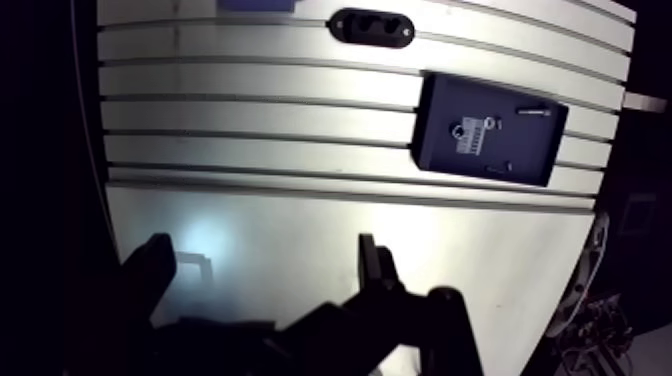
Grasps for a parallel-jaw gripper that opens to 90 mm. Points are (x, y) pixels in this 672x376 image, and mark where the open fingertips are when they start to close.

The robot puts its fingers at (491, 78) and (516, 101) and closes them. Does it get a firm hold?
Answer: No

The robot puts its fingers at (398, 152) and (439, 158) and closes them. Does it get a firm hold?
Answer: No

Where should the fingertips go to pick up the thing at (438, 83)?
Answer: [[498, 100], [502, 78]]

